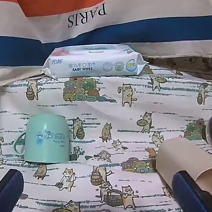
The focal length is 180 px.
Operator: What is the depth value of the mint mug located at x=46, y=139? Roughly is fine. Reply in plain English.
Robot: Looking through the camera, the mint mug located at x=46, y=139 is about 30 centimetres away.
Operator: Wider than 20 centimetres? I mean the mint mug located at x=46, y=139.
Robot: no
